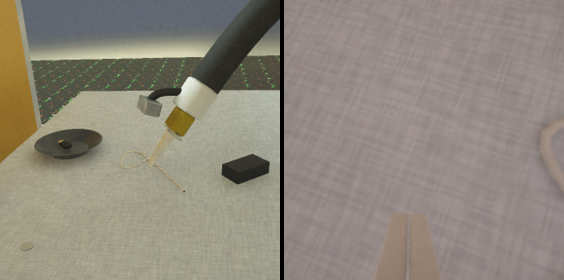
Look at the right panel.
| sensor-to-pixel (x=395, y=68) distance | 14 centimetres |
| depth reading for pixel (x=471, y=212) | 12 centimetres |
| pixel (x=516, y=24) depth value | 15 centimetres |
